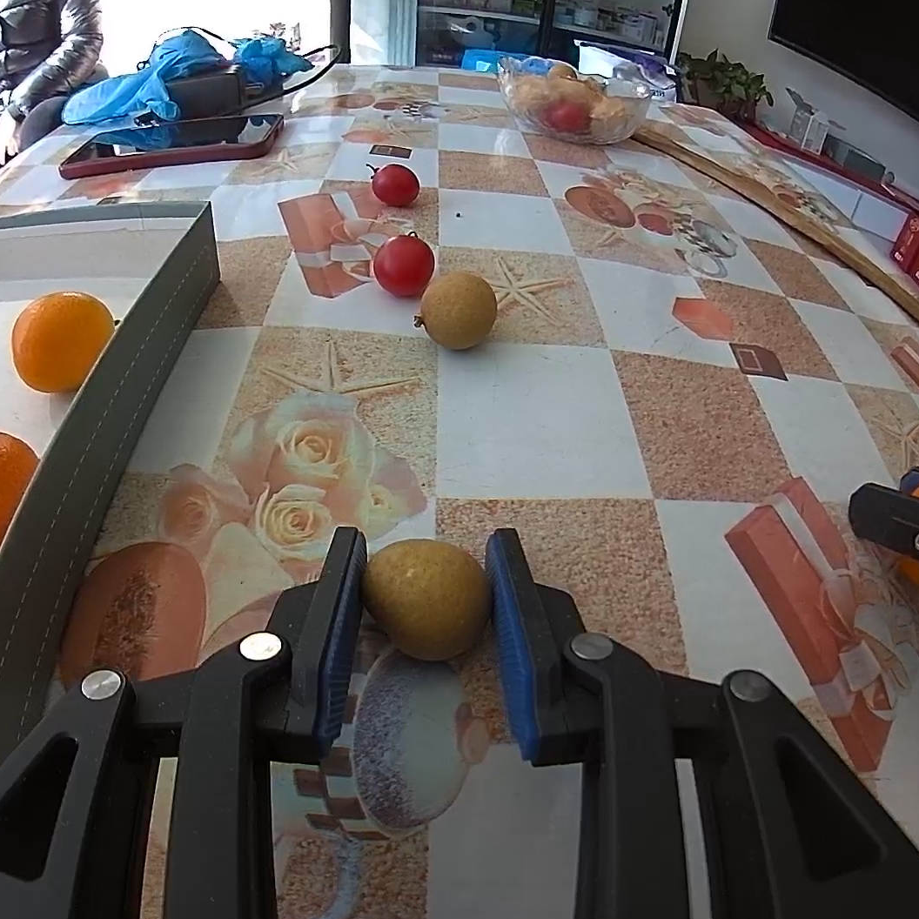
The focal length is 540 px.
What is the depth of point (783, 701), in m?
0.056
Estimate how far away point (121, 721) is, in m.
0.057
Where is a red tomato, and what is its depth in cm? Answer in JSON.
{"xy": [405, 264], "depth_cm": 18.9}
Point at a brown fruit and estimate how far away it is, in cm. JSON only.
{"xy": [459, 306], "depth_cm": 16.7}
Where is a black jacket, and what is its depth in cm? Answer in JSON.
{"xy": [33, 48], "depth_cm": 77.7}
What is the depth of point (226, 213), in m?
0.244
